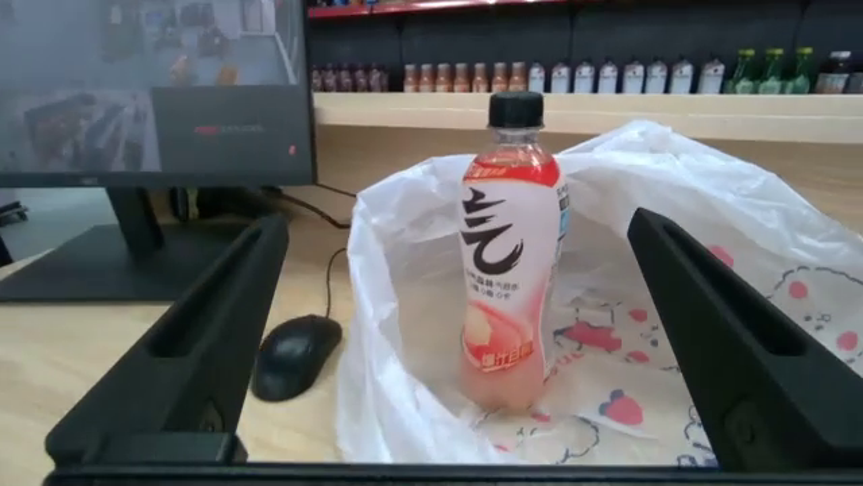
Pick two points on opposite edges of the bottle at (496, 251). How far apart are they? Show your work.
Real size ≈ 5.8 cm
Edges: (461, 251), (558, 251)
Size in the image = 558 - 461 = 97 px
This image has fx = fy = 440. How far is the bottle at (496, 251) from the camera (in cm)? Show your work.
Depth = focal length · real size / size in the image = 440 · 5.8 / 97 = 26.3 cm
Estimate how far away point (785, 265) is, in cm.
28.6
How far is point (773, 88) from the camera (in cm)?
153.7
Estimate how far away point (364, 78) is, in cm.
198.5
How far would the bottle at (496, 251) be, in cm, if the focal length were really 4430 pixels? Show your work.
Depth = focal length · real size / size in the image = 4430 · 5.8 / 97 = 264.9 cm
